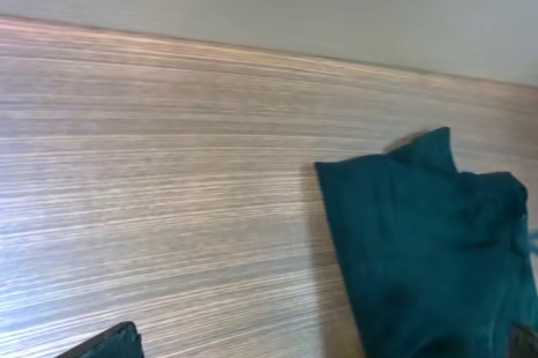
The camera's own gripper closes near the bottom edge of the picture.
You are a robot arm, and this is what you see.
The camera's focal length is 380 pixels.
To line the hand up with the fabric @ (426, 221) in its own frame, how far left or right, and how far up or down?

Go 0.103 m right and 0.108 m down.

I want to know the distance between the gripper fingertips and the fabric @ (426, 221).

0.307 m in a straight line.

